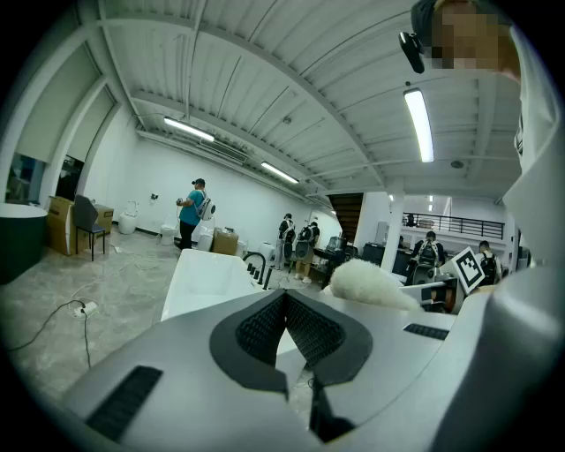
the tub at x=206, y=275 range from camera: 1.41 meters
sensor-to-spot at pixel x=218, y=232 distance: 3.15 meters
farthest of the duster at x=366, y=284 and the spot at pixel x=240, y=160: the spot at pixel x=240, y=160
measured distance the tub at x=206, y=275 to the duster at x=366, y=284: 1.70 meters
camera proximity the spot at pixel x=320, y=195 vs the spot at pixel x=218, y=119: the spot at pixel x=218, y=119
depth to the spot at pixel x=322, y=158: 2.76 meters
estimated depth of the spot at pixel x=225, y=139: 2.83 meters
